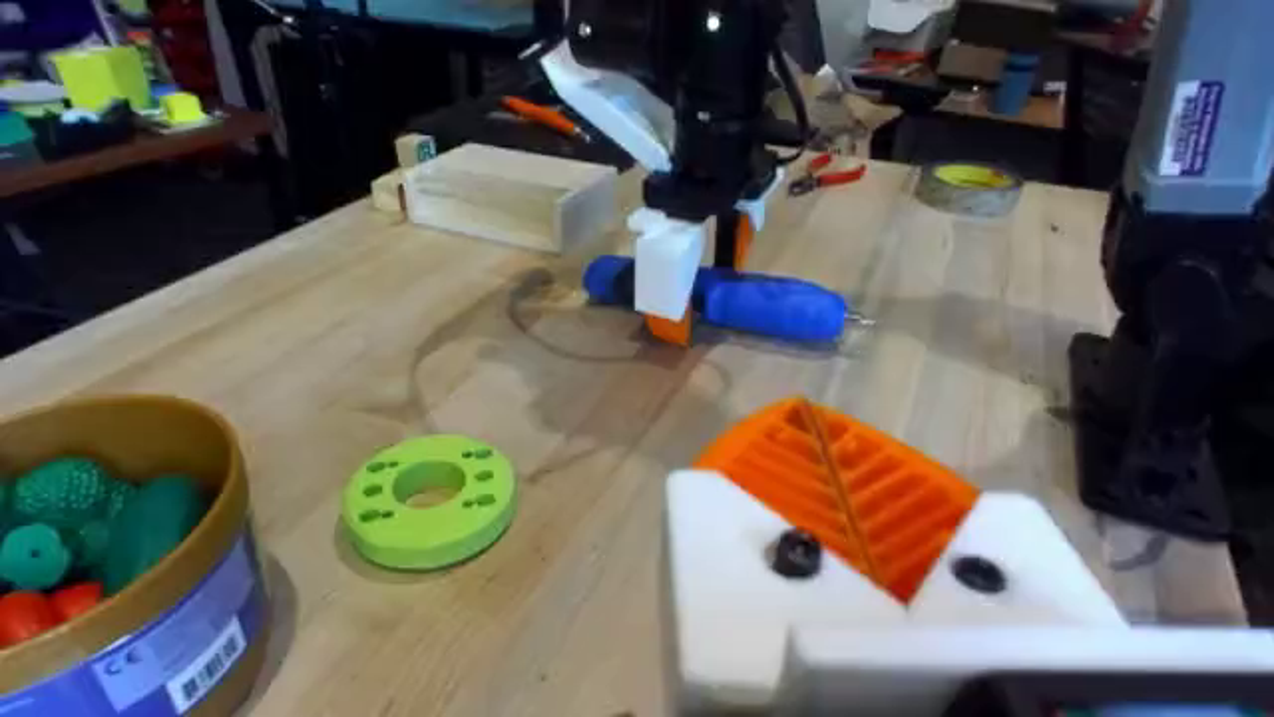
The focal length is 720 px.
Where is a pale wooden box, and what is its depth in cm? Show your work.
Pixel: (500, 198)
Edges: (404, 180), (614, 215)
Size in the image = sqrt((614 - 404)^2 + (215 - 180)^2) = 213 px
Physical size ≈ 21.4 cm
Depth = focal length * physical size / size in the image = 720 * 21.4 / 213 = 72.3 cm
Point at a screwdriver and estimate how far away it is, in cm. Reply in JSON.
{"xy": [767, 305], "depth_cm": 52.8}
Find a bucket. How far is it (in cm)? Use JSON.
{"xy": [120, 538], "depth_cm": 28.0}
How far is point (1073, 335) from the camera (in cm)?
55.9
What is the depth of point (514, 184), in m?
0.693
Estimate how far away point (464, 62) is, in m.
2.090
